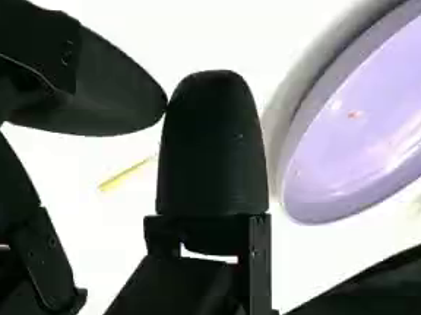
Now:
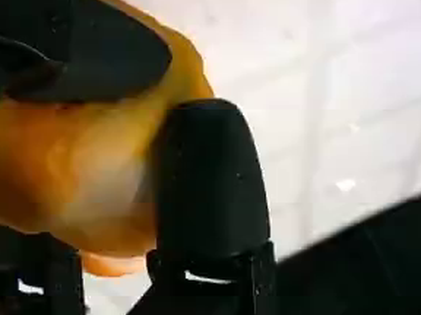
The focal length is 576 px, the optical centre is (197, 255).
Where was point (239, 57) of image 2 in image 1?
[130, 249]
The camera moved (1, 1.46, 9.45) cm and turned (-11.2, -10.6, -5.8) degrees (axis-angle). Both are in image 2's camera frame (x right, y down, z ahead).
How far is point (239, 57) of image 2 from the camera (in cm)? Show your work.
Match in image 1: (130, 249)
Lens distortion: small
Without the rotation = (130, 249) rotated by (11.2, 10.6, 5.8) degrees = (244, 133)
Shift in y = 133 - 57 = 76 px
Pixels from centre = 133 - 255 = -122 px
Depth = (focal length * move down - pixels from centre * move ahead) / shift = (576 * 1.46 - (-122) * 9.45) / 76 = (840.96 - (-1152.9)) / 76 = 1993.86 / 76 = 26.2 cm
